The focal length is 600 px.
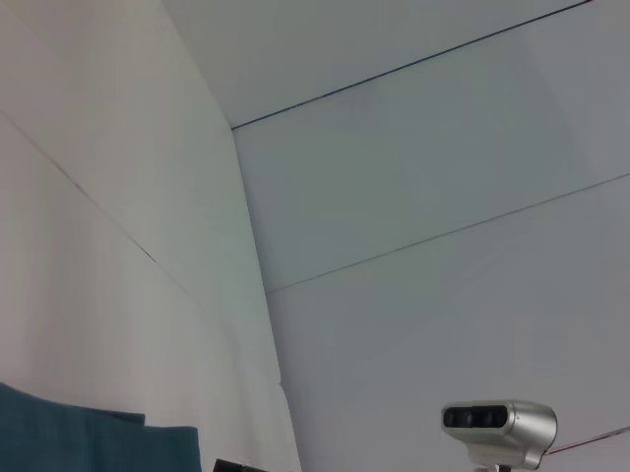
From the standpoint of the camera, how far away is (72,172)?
1.564 ft

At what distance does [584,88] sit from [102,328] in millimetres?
983

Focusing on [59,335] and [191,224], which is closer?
[59,335]

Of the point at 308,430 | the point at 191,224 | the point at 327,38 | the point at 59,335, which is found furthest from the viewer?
the point at 327,38

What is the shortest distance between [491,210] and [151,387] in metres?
0.719

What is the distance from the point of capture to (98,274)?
463 mm

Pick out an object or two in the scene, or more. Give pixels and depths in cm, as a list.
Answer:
- shirt (88, 442): 37.4 cm

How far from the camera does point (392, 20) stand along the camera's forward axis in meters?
1.113

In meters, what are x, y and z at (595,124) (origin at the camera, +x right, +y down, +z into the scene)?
(0.499, -0.203, 1.058)

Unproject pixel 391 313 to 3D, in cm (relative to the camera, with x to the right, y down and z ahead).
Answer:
(13.6, 12.1, 99.5)

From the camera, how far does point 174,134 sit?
0.815 meters

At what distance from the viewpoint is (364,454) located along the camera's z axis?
908 millimetres

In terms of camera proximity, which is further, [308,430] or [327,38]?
[327,38]

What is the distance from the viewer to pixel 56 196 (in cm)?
44.0

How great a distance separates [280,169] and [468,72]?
0.411m

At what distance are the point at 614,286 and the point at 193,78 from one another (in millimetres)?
768

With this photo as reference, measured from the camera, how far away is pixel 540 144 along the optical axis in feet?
3.497

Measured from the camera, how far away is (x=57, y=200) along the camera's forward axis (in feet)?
1.439
